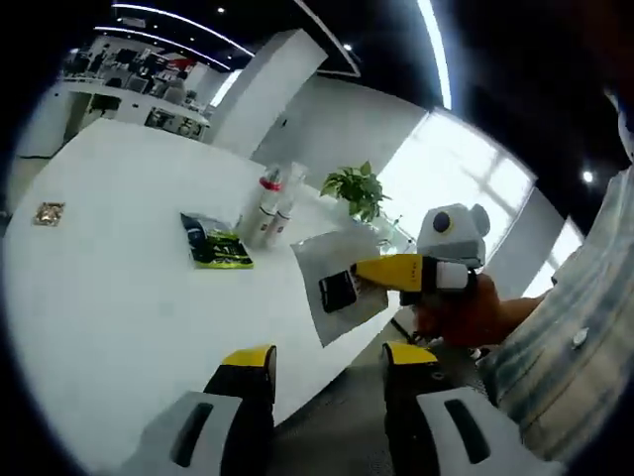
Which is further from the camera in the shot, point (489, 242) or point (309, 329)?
point (489, 242)

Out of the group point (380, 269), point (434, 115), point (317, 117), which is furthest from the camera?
point (317, 117)

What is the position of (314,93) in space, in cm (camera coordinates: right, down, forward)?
(-22.0, -284.3, 303.5)

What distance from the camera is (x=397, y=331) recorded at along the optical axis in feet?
7.252

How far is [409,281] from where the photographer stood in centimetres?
12.6

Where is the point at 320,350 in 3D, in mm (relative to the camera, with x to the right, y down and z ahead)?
(-9, 151, 290)

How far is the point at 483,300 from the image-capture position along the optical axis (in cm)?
16.1

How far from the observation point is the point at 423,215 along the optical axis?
235.3cm

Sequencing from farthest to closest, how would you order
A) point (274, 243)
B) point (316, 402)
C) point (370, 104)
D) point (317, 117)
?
point (317, 117), point (370, 104), point (274, 243), point (316, 402)

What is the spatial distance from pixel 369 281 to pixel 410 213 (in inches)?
100.69

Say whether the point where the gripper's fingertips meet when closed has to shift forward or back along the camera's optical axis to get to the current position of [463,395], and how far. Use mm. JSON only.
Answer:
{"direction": "back", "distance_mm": 74}

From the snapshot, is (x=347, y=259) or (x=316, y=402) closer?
(x=347, y=259)

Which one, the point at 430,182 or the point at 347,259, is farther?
the point at 430,182

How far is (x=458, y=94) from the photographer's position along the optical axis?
174.3 centimetres

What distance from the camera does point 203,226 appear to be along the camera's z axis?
34.6 centimetres

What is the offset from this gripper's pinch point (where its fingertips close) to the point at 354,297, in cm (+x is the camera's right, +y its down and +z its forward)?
(2.0, -2.1, 0.2)

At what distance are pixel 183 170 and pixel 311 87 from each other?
3821 mm

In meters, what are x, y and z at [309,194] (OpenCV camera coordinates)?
(-0.112, -0.362, 1.341)

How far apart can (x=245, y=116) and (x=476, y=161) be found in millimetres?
3120

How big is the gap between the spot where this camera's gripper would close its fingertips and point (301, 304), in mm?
243

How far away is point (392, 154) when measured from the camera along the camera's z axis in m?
2.489

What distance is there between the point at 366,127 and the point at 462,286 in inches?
123.02

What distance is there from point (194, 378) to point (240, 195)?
553 mm

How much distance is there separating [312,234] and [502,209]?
2.517m

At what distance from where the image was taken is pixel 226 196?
52.5 cm

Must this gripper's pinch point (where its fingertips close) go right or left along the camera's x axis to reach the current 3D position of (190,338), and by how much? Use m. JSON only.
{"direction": "left", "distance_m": 0.144}

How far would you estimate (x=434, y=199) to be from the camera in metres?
2.284
